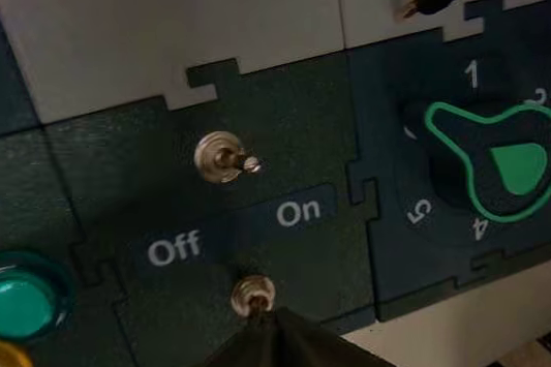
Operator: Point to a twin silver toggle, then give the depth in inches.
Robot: (225, 159), 6 inches
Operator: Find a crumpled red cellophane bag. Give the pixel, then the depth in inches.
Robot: I can't answer that: there isn't a crumpled red cellophane bag in the photo.
